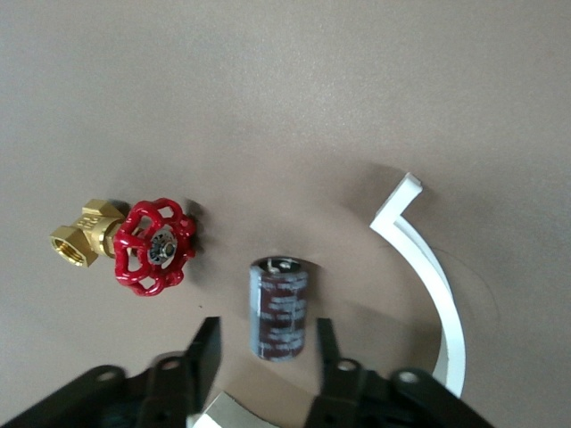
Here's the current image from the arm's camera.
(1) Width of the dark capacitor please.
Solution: 2.9cm wide.
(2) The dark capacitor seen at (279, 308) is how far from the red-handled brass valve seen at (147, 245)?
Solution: I'd say 6.9cm.
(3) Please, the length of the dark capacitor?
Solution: Approximately 5.2cm.
